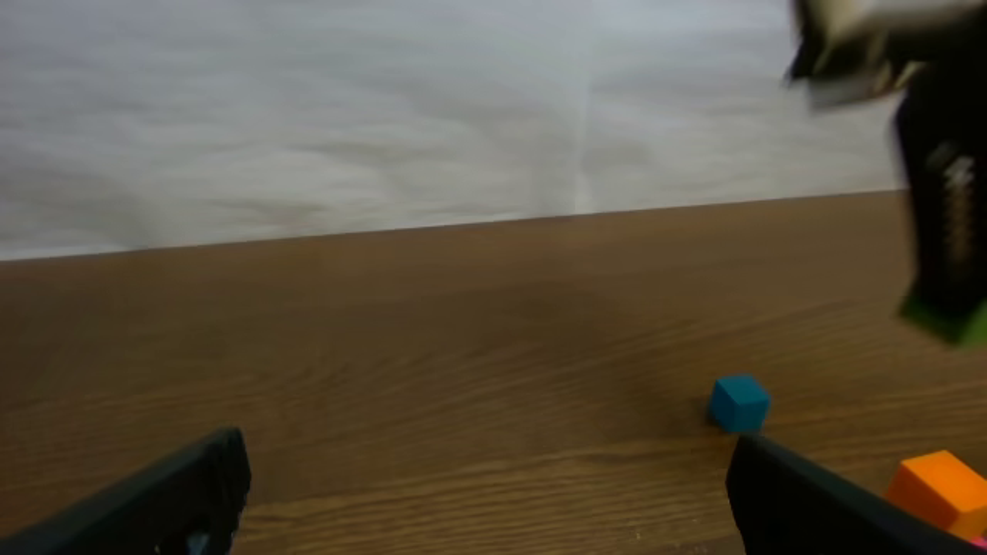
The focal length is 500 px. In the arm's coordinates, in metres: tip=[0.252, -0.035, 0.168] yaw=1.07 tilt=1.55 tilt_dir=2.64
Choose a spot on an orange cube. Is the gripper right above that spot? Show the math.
Orange cube: pixel (936, 491)
Where the gripper would land: below the picture
Offset right in the picture ≈ 0.206 m
Offset up in the picture ≈ 0.104 m
Picture right, in the arm's axes = (cos(yaw), sin(yaw)) = (cos(1.07), sin(1.07)) = (0.480, 0.877)
Picture up, in the arm's axes = (-sin(yaw), cos(yaw)) = (-0.877, 0.480)
Move = offset right * picture right + offset up * picture up = 0.206 * (0.480, 0.877) + 0.104 * (-0.877, 0.480) = (0.008, 0.231) m
Goal = tip + move = (0.252, -0.035) + (0.008, 0.231) = (0.260, 0.196) m
Length of the move = sqrt(0.008^2 + 0.231^2) = 0.231 m
Lined up (within 0.02 m)? 0.231 >= 0.02, so no
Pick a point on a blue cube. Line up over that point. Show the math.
Blue cube: pixel (742, 400)
Where the gripper would land: below the picture
Offset right in the picture ≈ 0.159 m
Offset up in the picture ≈ 0.194 m
Picture right, in the arm's axes = (cos(yaw), sin(yaw)) = (cos(1.07), sin(1.07)) = (0.480, 0.877)
Picture up, in the arm's axes = (-sin(yaw), cos(yaw)) = (-0.877, 0.480)
Move = offset right * picture right + offset up * picture up = 0.159 * (0.480, 0.877) + 0.194 * (-0.877, 0.480) = (-0.094, 0.233) m
Goal = tip + move = (0.252, -0.035) + (-0.094, 0.233) = (0.158, 0.198) m
Length of the move = sqrt((-0.094)^2 + 0.233^2) = 0.251 m
Lined up already (within 0.02 m)? 0.251 >= 0.02, so no
